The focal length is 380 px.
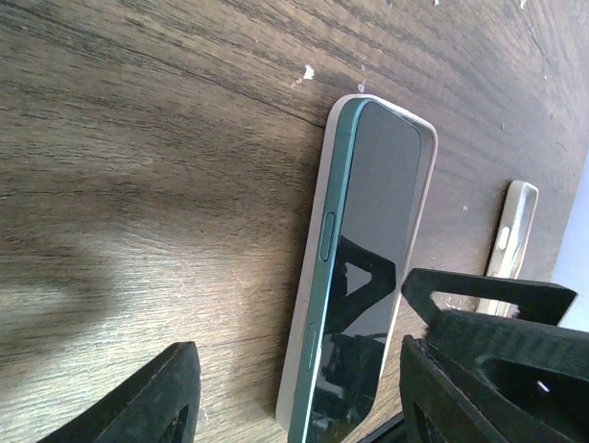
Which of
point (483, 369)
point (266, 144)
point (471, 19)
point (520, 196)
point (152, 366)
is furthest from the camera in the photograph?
point (520, 196)

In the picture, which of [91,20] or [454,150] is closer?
[91,20]

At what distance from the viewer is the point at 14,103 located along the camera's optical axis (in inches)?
3.12

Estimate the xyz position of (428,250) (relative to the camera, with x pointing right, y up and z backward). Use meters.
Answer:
(0.088, -0.019, -0.246)

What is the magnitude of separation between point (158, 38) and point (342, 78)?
0.252ft

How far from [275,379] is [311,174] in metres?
0.089

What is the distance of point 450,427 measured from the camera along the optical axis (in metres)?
0.063

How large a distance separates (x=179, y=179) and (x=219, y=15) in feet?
0.157

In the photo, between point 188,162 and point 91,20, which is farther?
point 188,162

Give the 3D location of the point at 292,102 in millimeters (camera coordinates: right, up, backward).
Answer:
(-1, 42, -134)

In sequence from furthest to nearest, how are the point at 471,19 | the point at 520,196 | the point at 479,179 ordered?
the point at 520,196 → the point at 479,179 → the point at 471,19

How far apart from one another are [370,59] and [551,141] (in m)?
0.362

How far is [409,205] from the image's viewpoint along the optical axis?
18.4 cm

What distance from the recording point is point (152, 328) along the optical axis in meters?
0.114

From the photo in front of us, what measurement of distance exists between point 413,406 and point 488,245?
298 mm

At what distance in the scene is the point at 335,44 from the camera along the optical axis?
143mm

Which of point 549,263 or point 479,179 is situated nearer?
point 479,179

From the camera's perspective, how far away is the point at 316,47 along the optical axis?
0.448 feet

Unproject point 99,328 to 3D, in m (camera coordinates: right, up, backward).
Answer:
(-0.054, -0.029, -0.102)

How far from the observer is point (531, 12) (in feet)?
0.937

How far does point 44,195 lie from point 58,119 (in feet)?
0.058

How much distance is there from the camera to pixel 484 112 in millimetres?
263

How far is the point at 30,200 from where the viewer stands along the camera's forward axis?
0.085 m
